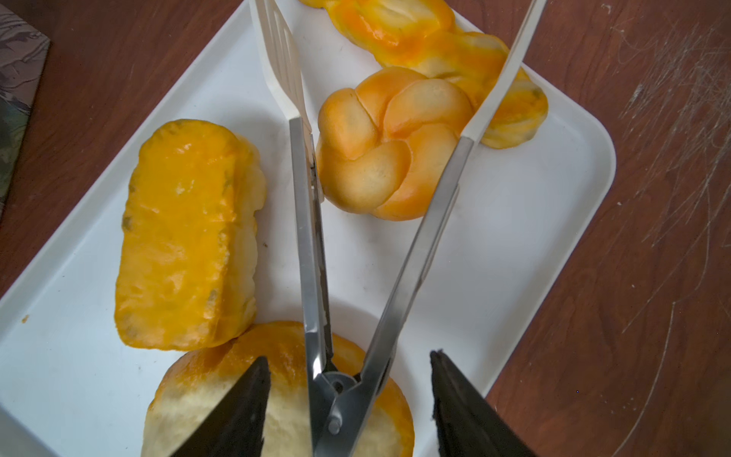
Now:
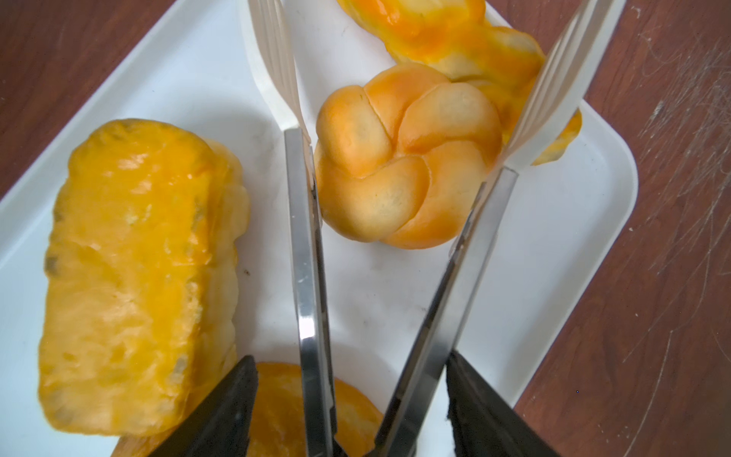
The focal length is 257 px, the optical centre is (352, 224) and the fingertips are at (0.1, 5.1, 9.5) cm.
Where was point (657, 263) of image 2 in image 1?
[651, 235]
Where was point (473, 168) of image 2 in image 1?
[445, 145]
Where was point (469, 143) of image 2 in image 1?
[441, 125]
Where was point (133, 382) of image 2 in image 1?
[179, 309]
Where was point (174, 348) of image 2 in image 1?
[209, 283]
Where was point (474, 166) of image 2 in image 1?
[447, 143]
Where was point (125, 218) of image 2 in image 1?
[176, 190]
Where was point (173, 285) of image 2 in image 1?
[209, 236]
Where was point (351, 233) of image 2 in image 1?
[346, 205]
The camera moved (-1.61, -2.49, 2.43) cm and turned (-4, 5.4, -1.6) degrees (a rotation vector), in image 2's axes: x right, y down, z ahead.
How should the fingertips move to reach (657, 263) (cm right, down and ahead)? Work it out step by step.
Match in image 1: (651, 235)
Lens distortion: small
With the camera's turn undone = (651, 235) rotated by (4, -5.4, 1.6) degrees = (599, 224)
Parallax in x = 599 - 657 = -58 px
Pixels from centre = 599 - 352 = 247 px
Depth = (focal length * move right - pixels from centre * move ahead) / parallax = (257 * (-1.61) - 247 * 2.43) / (-58) = (-413.77 - 600.21) / (-58) = -1013.98 / (-58) = 17.5 cm
Right of the camera ≈ 20.8 cm
Down from the camera ≈ 2.5 cm
From the fingertips = (right, down, depth) - fingertips = (20.8, 2.5, 17.5) - (0.1, 5.1, 9.5) = (20.7, -2.6, 8.0) cm
Would closing now pinch that exact spot? no
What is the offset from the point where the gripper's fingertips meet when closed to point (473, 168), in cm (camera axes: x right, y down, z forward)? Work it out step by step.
Match in image 1: (445, 145)
Lens distortion: small
With the camera's turn undone = (445, 145) rotated by (4, -5.4, 1.6) degrees = (423, 130)
Parallax in x = 423 - 473 = -50 px
Pixels from centre = 423 - 352 = 71 px
Depth = (focal length * move right - pixels from centre * move ahead) / parallax = (257 * (-1.61) - 71 * 2.43) / (-50) = (-413.77 - 172.53) / (-50) = -586.3 / (-50) = 11.7 cm
Right of the camera = (x - centre x) * depth / focal length = (473 - 352) * 11.7 / 257 = 5.5 cm
Down from the camera = (y - centre y) * depth / focal length = (168 - 224) * 11.7 / 257 = -2.5 cm
From the fingertips = (right, down, depth) - fingertips = (5.5, -2.5, 11.7) - (0.1, 5.1, 9.5) = (5.4, -7.6, 2.2) cm
Would closing now pinch that exact spot? no
